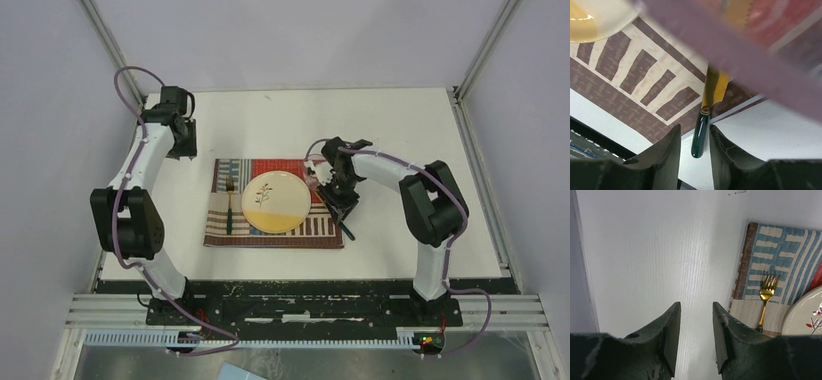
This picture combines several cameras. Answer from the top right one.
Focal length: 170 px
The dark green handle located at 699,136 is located 19 millimetres from the end effector's fingertips.
